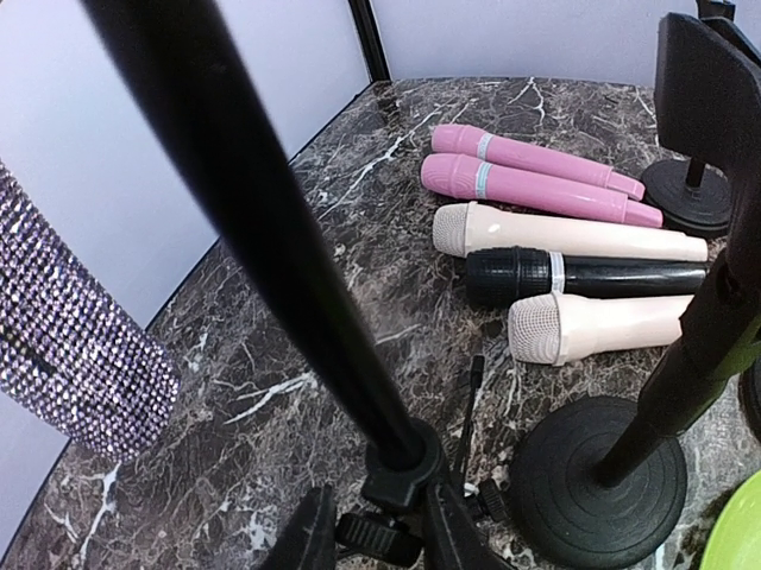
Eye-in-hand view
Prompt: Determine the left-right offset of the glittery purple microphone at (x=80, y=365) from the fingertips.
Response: 66mm to the left

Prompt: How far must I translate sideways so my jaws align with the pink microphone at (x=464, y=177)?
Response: 84mm to the right

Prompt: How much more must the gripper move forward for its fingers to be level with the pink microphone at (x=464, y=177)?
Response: roughly 317mm

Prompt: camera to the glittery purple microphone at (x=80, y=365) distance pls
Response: roughly 72mm

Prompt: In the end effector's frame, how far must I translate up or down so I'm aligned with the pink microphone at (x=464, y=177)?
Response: 31mm up

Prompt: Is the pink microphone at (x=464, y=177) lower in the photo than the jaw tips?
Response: no

